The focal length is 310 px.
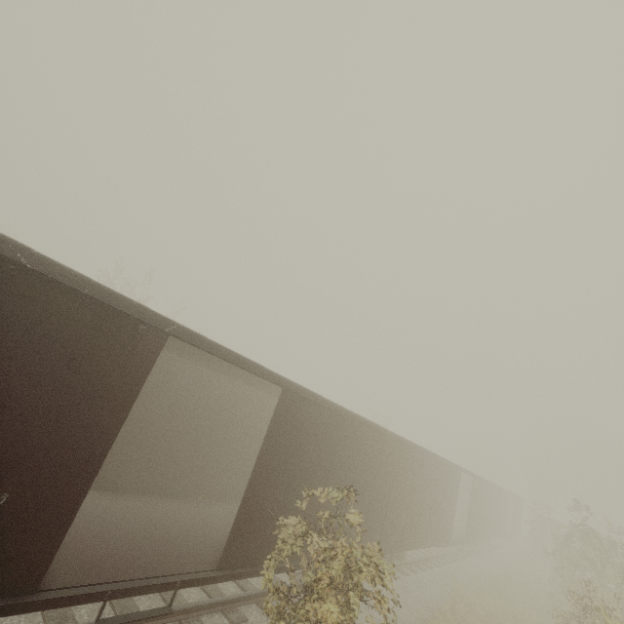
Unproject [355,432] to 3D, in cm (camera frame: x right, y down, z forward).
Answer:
(123, 343, 888)

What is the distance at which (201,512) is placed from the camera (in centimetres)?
796

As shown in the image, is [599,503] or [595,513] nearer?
[595,513]

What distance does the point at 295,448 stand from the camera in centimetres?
700

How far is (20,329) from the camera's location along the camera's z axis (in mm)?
3541

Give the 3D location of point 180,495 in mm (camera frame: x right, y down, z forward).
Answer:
(-3576, 5012, 8508)

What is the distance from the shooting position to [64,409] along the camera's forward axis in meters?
3.86

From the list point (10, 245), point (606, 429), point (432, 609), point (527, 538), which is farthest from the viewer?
point (606, 429)

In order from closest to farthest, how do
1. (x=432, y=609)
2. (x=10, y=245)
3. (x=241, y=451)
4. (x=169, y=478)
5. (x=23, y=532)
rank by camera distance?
(x=10, y=245) < (x=23, y=532) < (x=169, y=478) < (x=241, y=451) < (x=432, y=609)

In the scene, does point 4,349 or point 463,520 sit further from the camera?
point 463,520

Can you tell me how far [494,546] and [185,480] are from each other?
31.7 metres

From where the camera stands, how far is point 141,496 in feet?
24.9

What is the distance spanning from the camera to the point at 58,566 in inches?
168

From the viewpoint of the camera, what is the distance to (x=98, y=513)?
608 centimetres

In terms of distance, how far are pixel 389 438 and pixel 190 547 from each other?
262 inches

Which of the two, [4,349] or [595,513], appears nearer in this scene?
[4,349]

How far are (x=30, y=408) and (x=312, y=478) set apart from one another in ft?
19.0

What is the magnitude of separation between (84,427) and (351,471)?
6.92m

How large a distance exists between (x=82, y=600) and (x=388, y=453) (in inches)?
337

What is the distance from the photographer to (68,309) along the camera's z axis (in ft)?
12.7

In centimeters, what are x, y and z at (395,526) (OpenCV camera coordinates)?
(293, 756, 1097)

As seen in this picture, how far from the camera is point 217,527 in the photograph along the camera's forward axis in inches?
291
